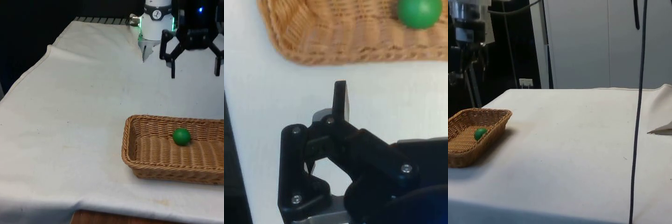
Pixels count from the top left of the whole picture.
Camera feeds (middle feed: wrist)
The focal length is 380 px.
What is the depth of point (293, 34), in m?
0.398
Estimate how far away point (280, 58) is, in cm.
46.0
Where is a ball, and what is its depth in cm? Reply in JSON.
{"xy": [419, 6], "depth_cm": 36.3}
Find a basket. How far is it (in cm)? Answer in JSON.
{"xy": [297, 39], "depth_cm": 40.1}
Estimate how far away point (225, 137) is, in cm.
150.3
